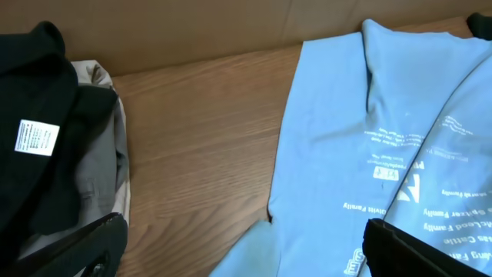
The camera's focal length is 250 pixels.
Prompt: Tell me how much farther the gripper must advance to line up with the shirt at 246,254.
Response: About 15.4 centimetres, forward only.

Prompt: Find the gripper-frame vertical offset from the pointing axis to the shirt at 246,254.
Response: The gripper should go 20.4 centimetres down.

